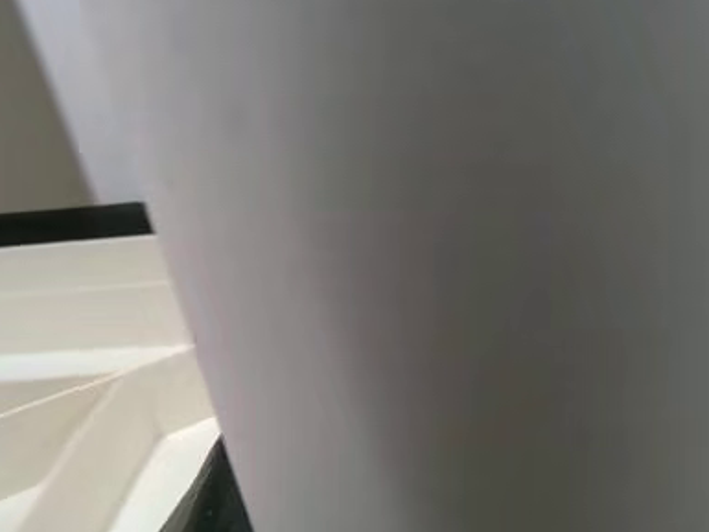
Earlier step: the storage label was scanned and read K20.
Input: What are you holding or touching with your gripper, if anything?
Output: Can't tell; no gripper is clearly visible
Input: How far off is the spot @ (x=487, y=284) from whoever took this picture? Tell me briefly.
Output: Looks like 1.8 inches.
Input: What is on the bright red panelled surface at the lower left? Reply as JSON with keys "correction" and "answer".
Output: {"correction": "The panelled surface at the lower left is white or cream, not red.", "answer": "Nothing can be clearly made out on it."}
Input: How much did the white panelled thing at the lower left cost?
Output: Can't tell from a photo
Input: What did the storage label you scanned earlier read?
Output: K20
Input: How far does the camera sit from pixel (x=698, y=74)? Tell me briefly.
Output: Looks like 1.7 inches.
